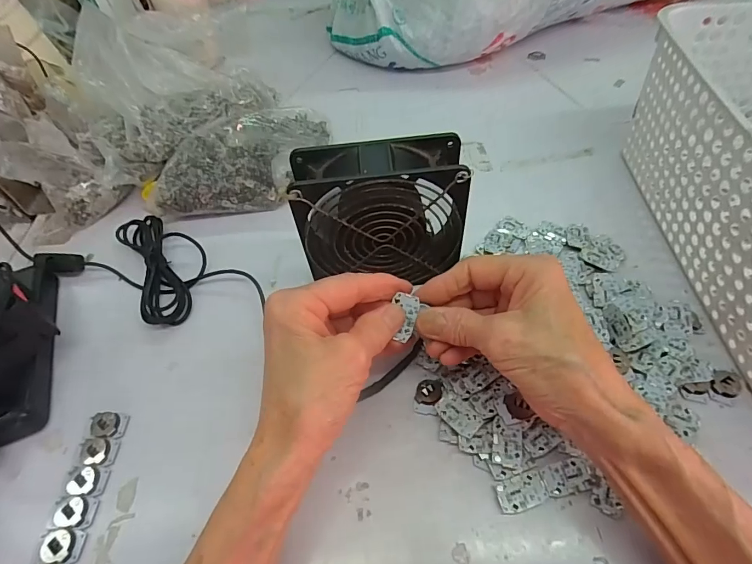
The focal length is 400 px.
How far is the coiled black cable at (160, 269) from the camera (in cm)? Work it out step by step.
Opposite edges: (149, 215), (183, 323)
Actual size ≈ 10.3 cm
Apparent size = √((183 − 149)² + (323 − 215)²) = 113 px
Depth = focal length × actual size / apparent size = 400 × 10.3 / 113 = 36.5 cm
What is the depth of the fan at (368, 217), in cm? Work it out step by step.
Opposite edges: (287, 200), (468, 200)
Actual size ≈ 13.7 cm
Apparent size = 468 − 287 = 181 px
Depth = focal length × actual size / apparent size = 400 × 13.7 / 181 = 30.3 cm
